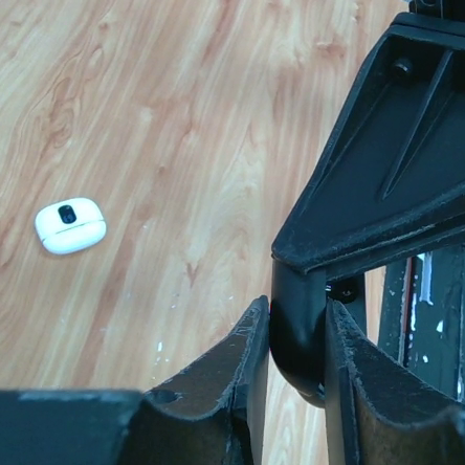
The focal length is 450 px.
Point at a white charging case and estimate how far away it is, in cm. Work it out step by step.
Pixel: (69, 222)
Edges: (62, 201), (79, 250)
Span in the image = √((79 − 62)² + (250 − 201)²) = 52 px
Actual span ≈ 4.5 cm
Distance from the camera = focal length × actual span / span in the image = 450 × 4.5 / 52 = 38.9 cm
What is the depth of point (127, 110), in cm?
46.7
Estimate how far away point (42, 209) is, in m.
0.389
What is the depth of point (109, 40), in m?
0.488
